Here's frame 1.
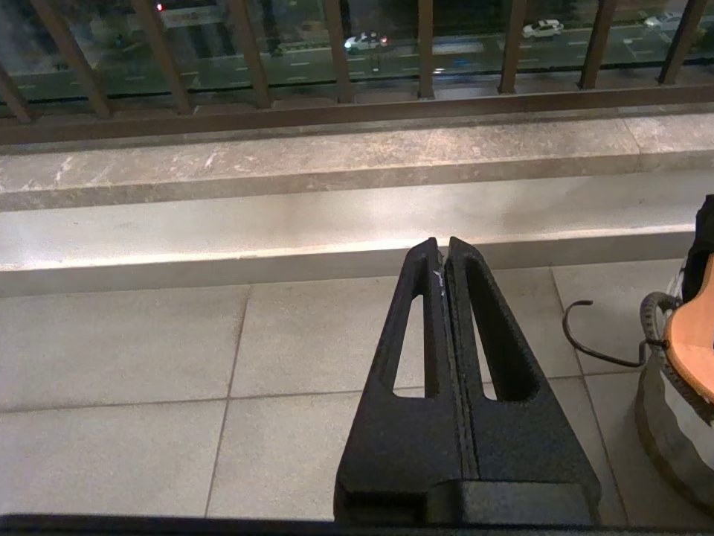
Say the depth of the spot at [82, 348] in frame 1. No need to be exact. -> 0.91m
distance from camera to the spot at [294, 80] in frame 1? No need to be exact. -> 0.75m
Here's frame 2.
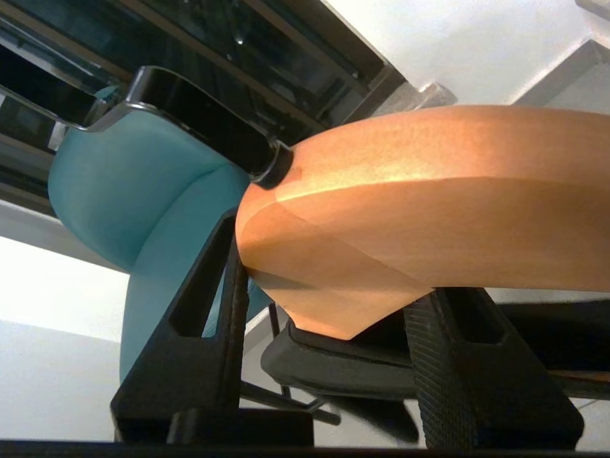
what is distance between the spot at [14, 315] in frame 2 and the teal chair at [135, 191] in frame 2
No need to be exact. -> 0.58m
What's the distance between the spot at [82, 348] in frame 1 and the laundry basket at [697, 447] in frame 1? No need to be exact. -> 0.95m
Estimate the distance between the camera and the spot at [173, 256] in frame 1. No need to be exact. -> 0.91m
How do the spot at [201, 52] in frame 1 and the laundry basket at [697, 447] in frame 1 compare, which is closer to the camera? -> the laundry basket at [697, 447] in frame 1
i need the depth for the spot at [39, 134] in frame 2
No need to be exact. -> 0.96m
